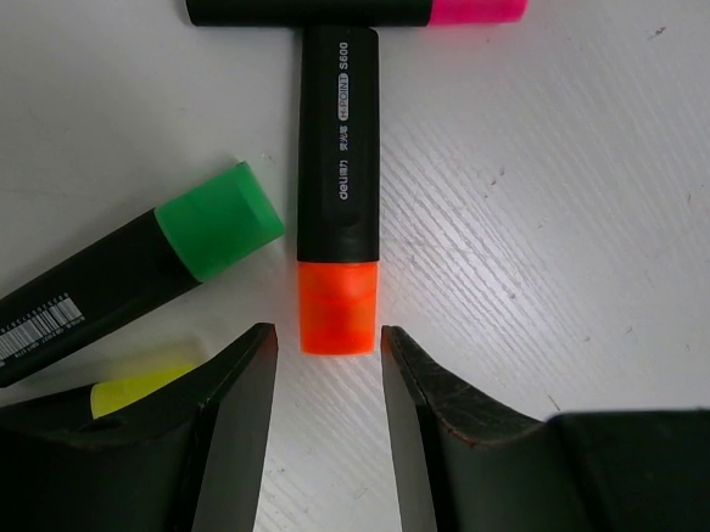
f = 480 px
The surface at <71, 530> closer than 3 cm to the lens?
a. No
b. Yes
a
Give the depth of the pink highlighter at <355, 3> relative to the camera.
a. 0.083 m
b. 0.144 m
b
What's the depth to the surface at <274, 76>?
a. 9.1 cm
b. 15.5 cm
b
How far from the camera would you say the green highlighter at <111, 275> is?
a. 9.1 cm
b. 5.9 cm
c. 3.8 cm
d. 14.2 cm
d
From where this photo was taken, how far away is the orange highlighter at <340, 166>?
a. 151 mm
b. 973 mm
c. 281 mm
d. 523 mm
a
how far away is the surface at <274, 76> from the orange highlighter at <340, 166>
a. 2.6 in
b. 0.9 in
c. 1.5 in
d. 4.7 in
c
